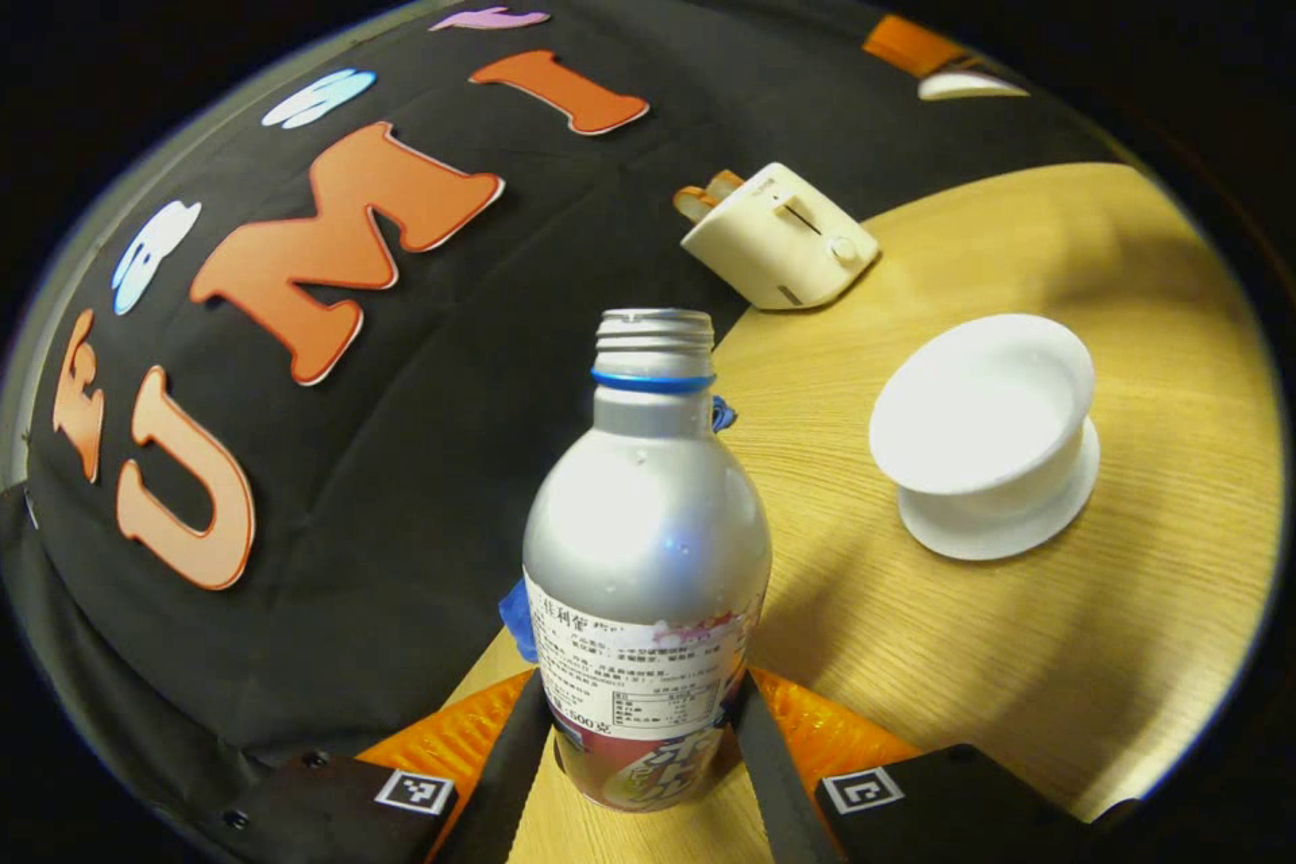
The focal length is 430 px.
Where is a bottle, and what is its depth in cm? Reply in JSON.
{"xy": [648, 567], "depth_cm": 7.6}
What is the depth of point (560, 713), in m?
0.10
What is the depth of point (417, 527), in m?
0.46
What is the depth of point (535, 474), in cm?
50.1
